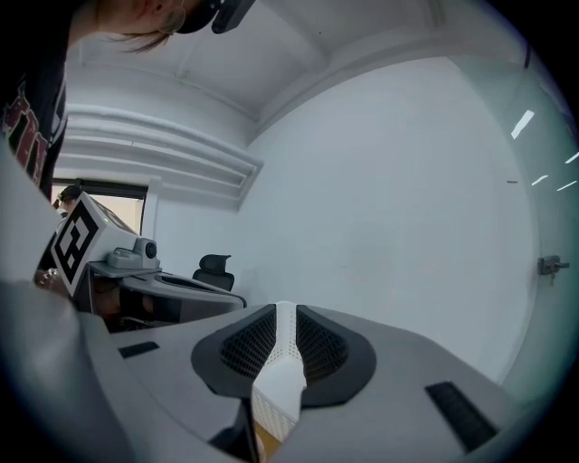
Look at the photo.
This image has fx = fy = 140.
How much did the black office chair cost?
I can't tell the chair's price from a photo.
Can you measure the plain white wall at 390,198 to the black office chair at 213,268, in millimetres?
1304 mm.
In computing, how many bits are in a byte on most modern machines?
Eight bits
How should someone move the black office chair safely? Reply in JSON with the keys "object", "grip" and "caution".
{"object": "black office chair", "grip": "hold the backrest firmly", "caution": "move it slowly and keep it clear of the desk"}
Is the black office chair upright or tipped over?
Upright
